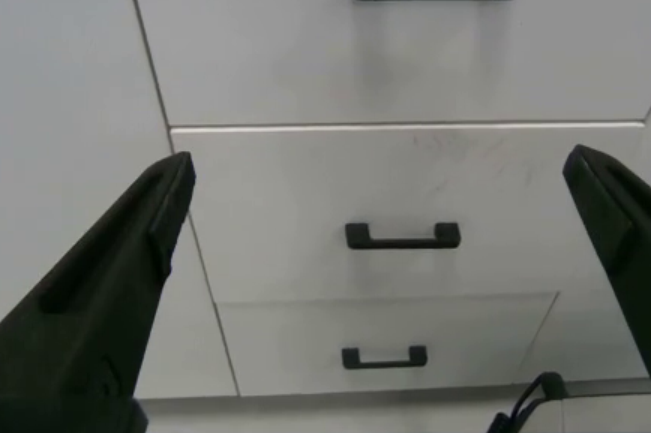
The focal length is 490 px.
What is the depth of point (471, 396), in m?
0.697
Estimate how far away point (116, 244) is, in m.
0.095
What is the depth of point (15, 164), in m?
0.350
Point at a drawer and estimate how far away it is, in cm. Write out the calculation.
Pixel: (287, 337)
Opposite edges: (230, 350), (531, 340)
Apparent span = √((531 - 230)² + (350 - 340)²) = 301 px
True span ≈ 33.9 cm
Distance = focal length · true span / apparent span = 490 · 33.9 / 301 = 55.2 cm
